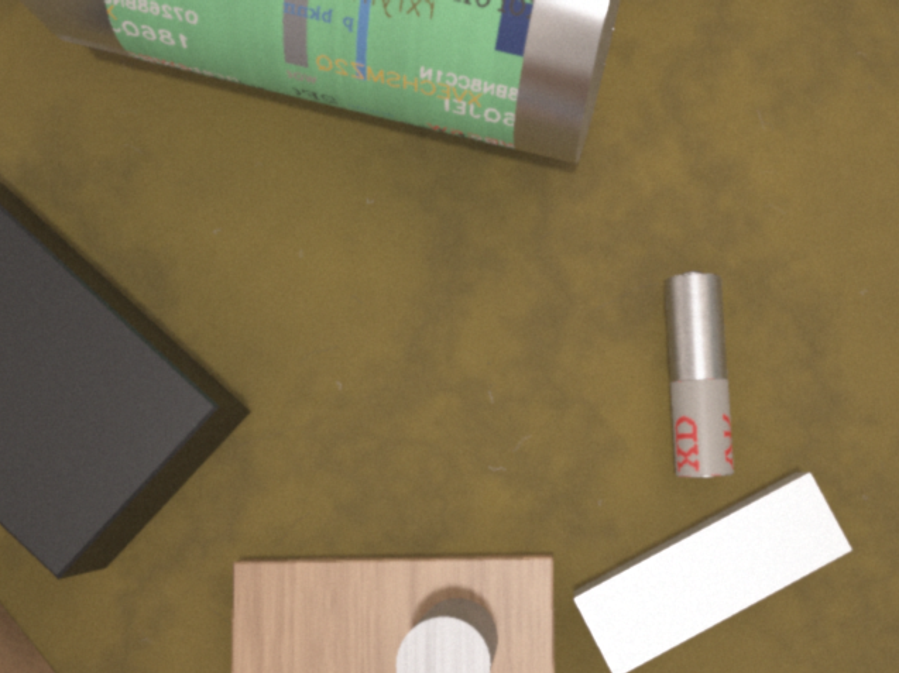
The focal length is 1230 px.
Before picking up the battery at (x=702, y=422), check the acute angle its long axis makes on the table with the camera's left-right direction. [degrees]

88 deg

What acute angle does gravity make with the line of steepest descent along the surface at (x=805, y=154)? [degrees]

90 deg

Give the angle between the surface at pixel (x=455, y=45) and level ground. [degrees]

43 deg

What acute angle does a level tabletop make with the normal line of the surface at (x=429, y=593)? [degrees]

90 deg

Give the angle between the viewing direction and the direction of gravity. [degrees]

8 deg

